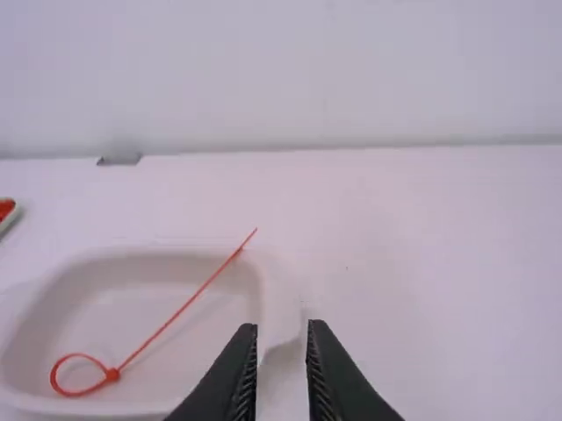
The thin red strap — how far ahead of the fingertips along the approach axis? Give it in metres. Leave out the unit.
0.108

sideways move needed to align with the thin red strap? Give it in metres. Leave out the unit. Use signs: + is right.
-0.129

